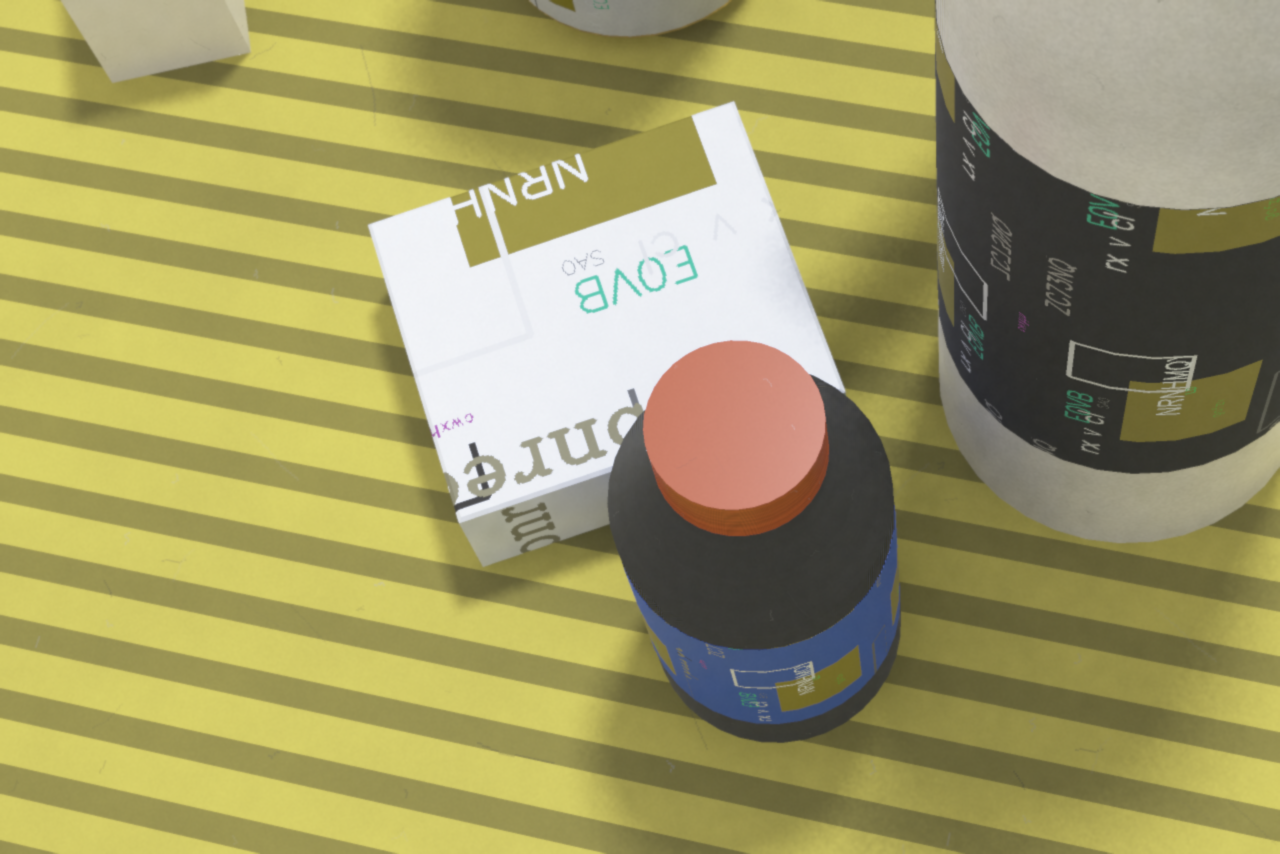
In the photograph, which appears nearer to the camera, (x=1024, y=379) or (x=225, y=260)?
(x=1024, y=379)

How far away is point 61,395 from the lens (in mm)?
541

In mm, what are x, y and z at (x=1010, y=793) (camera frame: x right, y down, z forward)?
(73, 72, 483)

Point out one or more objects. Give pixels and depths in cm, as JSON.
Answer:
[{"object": "bottle", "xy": [760, 542], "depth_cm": 41.0}]

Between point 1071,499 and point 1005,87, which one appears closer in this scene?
point 1005,87

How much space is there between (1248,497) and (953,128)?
0.144 meters

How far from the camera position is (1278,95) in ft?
1.089

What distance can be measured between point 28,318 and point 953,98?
0.252 m

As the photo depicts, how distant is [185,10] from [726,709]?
8.01 inches

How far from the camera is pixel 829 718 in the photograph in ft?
1.589

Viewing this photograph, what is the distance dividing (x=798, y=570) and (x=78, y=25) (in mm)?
231

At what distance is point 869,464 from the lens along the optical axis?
425 mm

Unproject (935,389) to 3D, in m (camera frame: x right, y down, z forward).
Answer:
(0.062, -0.008, 0.517)

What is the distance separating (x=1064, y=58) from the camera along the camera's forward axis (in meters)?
0.335

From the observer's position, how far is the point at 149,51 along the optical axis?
56.1cm

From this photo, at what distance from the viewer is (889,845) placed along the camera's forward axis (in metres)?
0.482

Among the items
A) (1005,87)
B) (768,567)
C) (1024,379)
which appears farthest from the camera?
(1024,379)

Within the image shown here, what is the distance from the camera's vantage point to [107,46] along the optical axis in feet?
1.824
